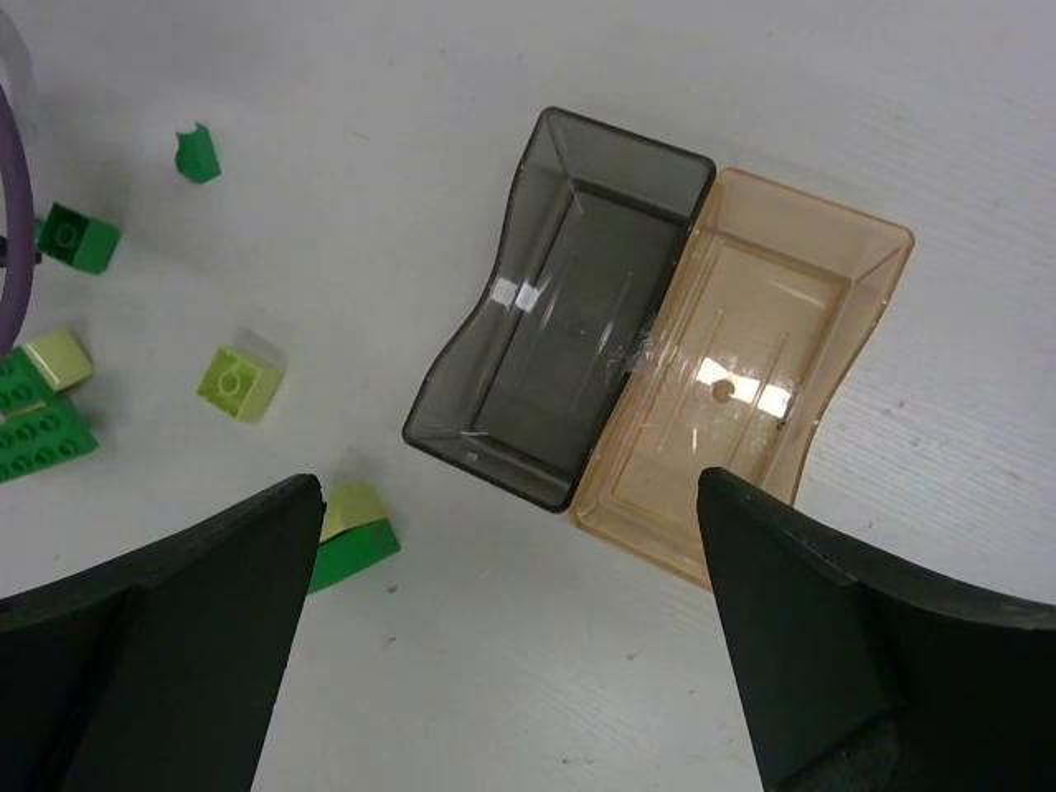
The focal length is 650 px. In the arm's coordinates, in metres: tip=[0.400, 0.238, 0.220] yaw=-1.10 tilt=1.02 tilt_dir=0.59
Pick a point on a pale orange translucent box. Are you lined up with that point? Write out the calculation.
Pale orange translucent box: pixel (786, 276)
Going straight down, the gripper lands at: (577, 487)
Error right in the picture ≈ 0.099 m
Error up in the picture ≈ 0.101 m
Picture right, in the arm's axes = (cos(yaw), sin(yaw)) = (cos(-1.10), sin(-1.10)) = (0.454, -0.891)
Picture up, in the arm's axes = (-sin(yaw), cos(yaw)) = (0.891, 0.454)
Move = error right · picture right + error up · picture up = 0.099 · (0.454, -0.891) + 0.101 · (0.891, 0.454) = (0.135, -0.042) m
New position = tip + move = (0.400, 0.238) + (0.135, -0.042) = (0.535, 0.196) m
Length of the move = √(0.135² + (-0.042)²) = 0.141 m
Lined up (within 0.02 m)? 0.141 ≥ 0.02, so no
